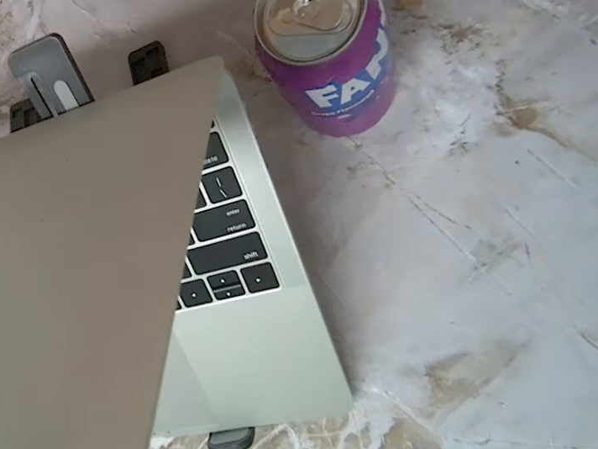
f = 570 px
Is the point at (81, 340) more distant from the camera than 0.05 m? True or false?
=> True
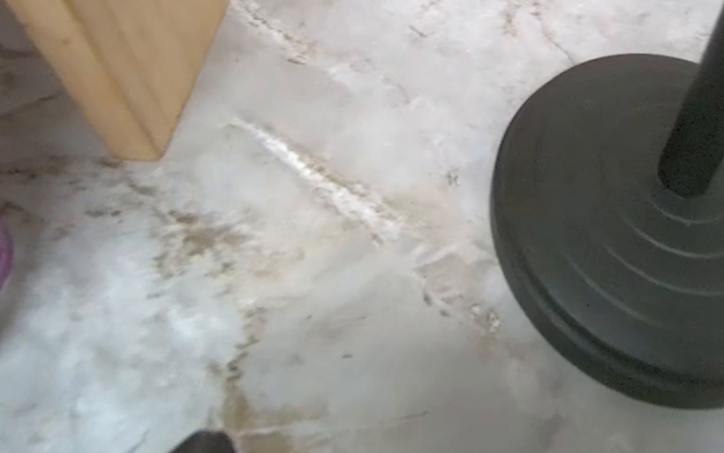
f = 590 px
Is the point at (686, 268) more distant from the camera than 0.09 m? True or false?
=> True
